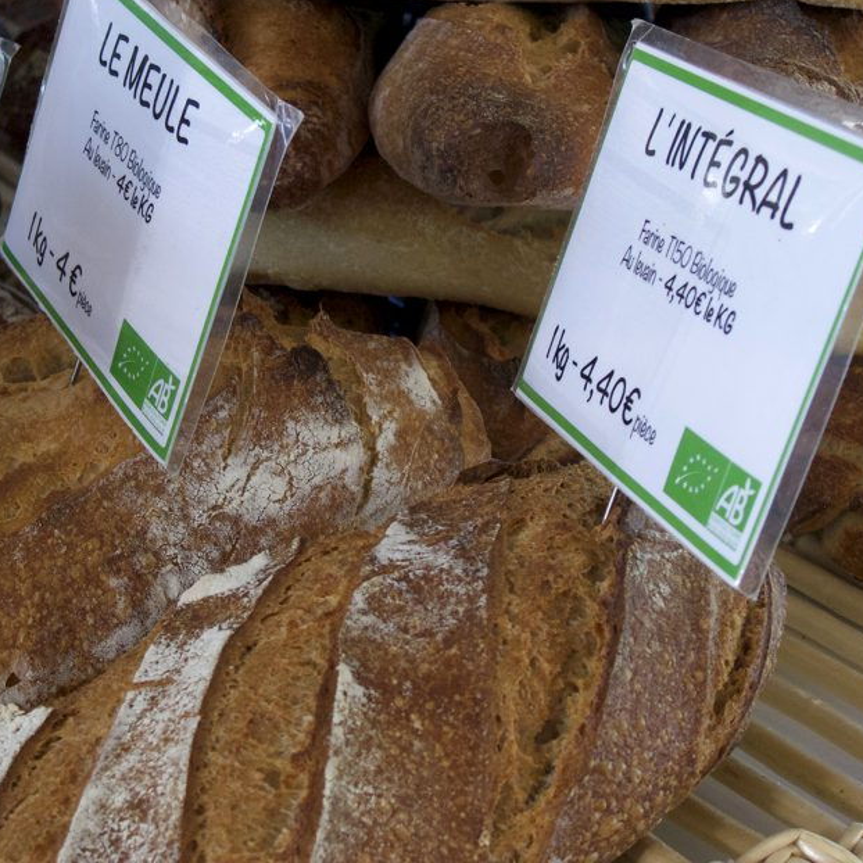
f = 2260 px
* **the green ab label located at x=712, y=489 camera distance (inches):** 29.4
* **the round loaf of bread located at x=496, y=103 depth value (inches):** 36.5
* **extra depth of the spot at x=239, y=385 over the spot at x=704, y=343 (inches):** 6.1
